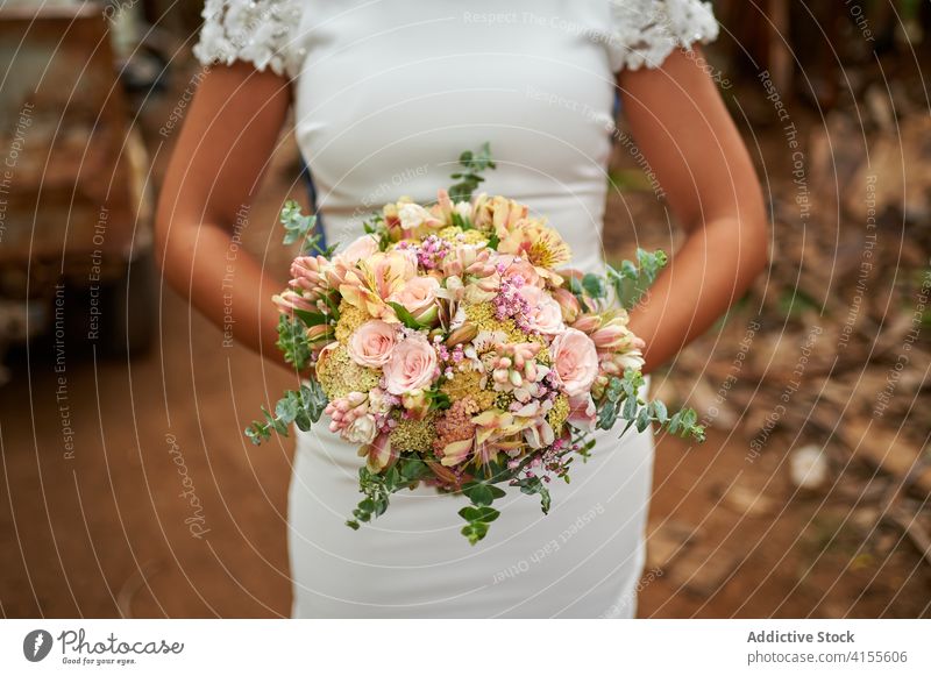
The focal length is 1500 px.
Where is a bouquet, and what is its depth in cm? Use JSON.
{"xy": [462, 350], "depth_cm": 125.1}
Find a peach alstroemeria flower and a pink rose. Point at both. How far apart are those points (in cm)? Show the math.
Peach alstroemeria flower: pixel (378, 282), depth ≈ 126.7 cm
Pink rose: pixel (575, 361), depth ≈ 126.9 cm
Gap in the image plane ≈ 17.9 cm
Depth gap = 126.9 - 126.7 = 0.2 cm
Total distance = sqrt(gap in the image plane^2 + depth gap^2) = sqrt(17.9^2 + 0.2^2) = 17.9 cm
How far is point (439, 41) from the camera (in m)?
1.520
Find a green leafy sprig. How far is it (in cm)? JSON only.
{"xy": [290, 413], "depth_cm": 128.1}
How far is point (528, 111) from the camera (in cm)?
152.0
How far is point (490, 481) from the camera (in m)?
1.307
